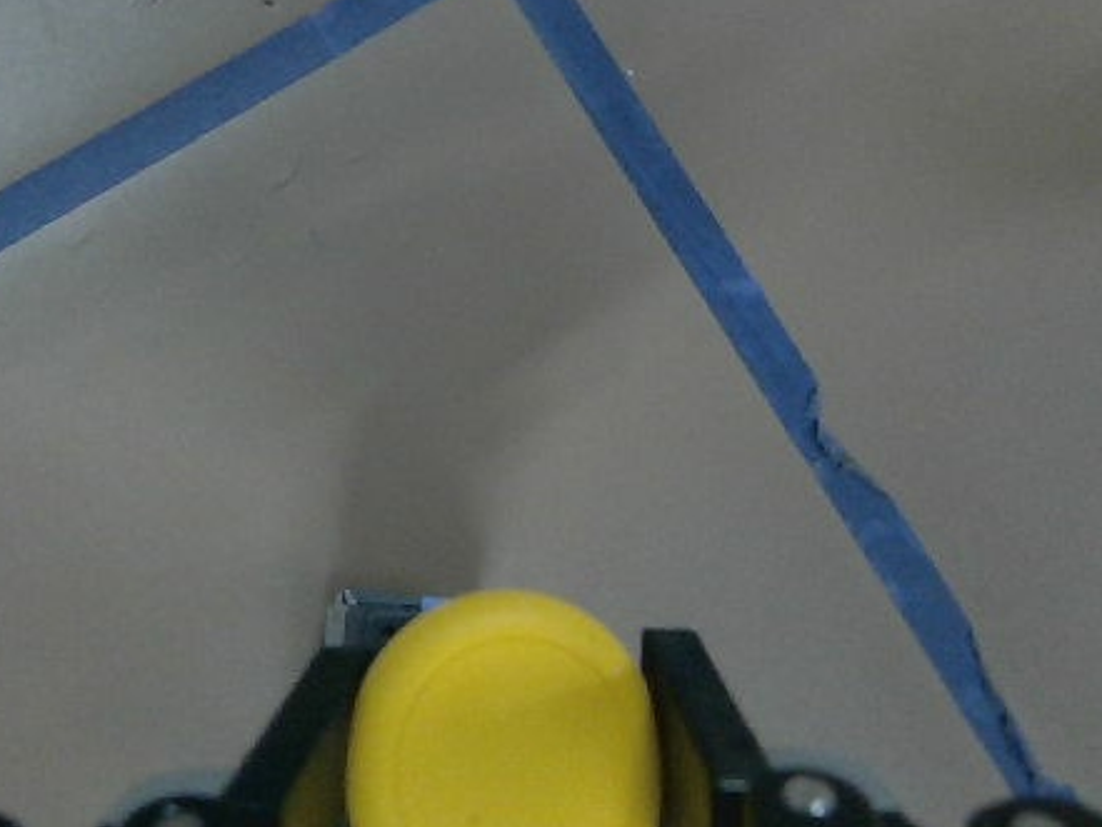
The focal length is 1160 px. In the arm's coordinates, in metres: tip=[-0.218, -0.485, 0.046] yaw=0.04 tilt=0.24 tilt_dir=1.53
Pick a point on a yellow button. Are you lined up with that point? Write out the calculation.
Yellow button: pixel (501, 743)
Going straight down, the gripper lands at: (497, 714)
Error right in the image ~ -0.002 m
Error up in the image ~ 0.001 m
Image right, in the arm's axes = (cos(yaw), sin(yaw)) = (cos(0.04), sin(0.04)) = (0.999, 0.040)
Image up, in the arm's axes = (-sin(yaw), cos(yaw)) = (-0.040, 0.999)
Move = error right * image right + error up * image up = -0.002 * (0.999, 0.040) + 0.001 * (-0.040, 0.999) = (-0.002, 0.001) m
New position = tip + move = (-0.218, -0.485) + (-0.002, 0.001) = (-0.220, -0.484) m
Distance to move = sqrt((-0.002)**2 + 0.001**2) = 0.002 m
Lined up (within 0.02 m)? 0.002 < 0.02, so yes
